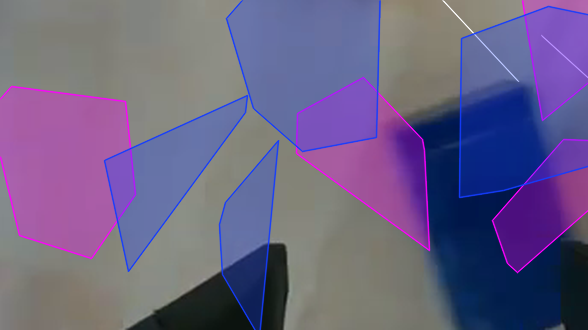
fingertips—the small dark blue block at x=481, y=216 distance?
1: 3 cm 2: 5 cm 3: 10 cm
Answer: 1
